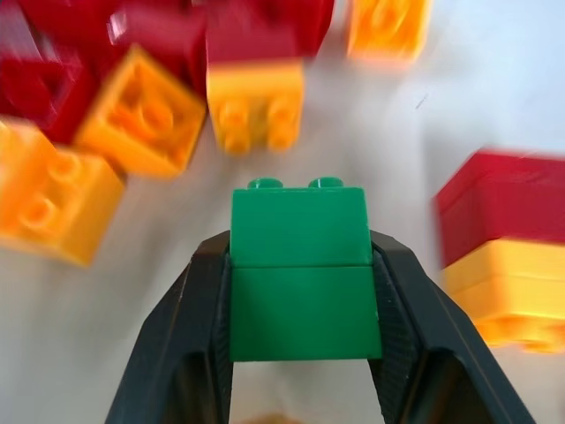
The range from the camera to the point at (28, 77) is 11.9 cm.
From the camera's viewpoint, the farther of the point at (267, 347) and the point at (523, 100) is the point at (523, 100).
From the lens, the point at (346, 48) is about 16.1 cm away.
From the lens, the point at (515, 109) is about 15.2 cm away.
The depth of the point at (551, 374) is 10.8 cm.
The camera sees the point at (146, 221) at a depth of 12.7 cm.
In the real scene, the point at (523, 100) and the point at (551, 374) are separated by 11.4 cm, point to point.
